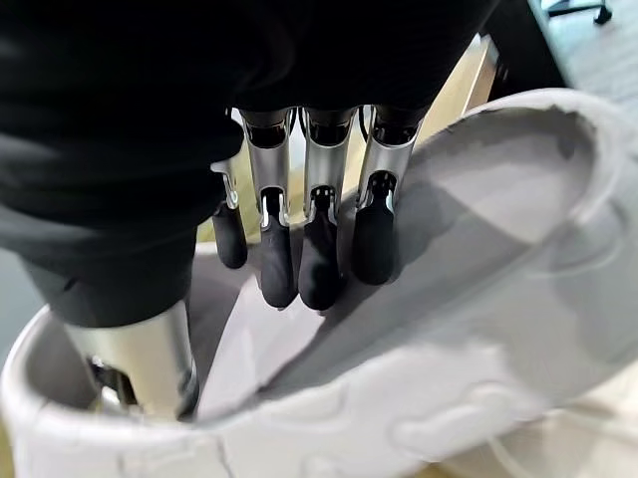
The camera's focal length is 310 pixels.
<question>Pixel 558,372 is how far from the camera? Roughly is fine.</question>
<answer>3 inches.</answer>
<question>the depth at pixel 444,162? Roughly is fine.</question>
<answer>5 inches.</answer>
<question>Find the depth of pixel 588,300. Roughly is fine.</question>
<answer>3 inches.</answer>
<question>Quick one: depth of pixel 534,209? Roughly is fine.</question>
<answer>4 inches.</answer>
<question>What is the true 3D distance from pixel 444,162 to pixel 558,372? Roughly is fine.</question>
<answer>3 inches.</answer>
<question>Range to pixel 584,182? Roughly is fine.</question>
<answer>4 inches.</answer>
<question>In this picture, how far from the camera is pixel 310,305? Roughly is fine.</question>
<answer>5 inches.</answer>
